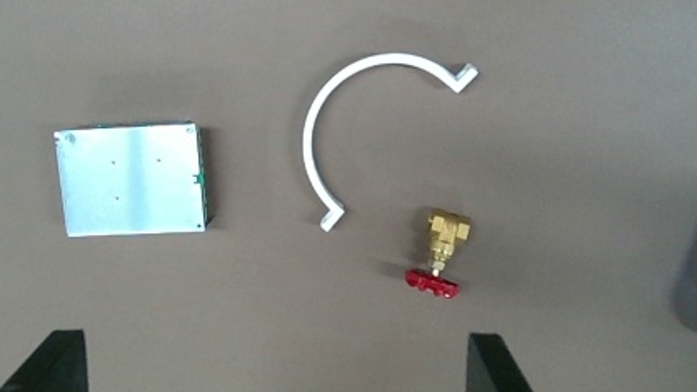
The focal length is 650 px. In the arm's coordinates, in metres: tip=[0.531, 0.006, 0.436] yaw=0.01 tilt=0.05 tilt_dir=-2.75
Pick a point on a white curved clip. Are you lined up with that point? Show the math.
White curved clip: at (457, 82)
Going straight down, the gripper lands at: (328, 140)
Offset right in the image ~ 0.116 m
Offset up in the image ~ 0.054 m
Image right, in the arm's axes = (cos(yaw), sin(yaw)) = (cos(0.01), sin(0.01)) = (1.000, 0.010)
Image up, in the arm's axes = (-sin(yaw), cos(yaw)) = (-0.010, 1.000)
Move = offset right * image right + offset up * image up = 0.116 * (1.000, 0.010) + 0.054 * (-0.010, 1.000) = (0.115, 0.055) m
New position = tip + move = (0.531, 0.006) + (0.115, 0.055) = (0.646, 0.061) m
Distance to move = sqrt(0.115**2 + 0.055**2) = 0.127 m
Lined up (within 0.02 m)? 0.127 >= 0.02, so no
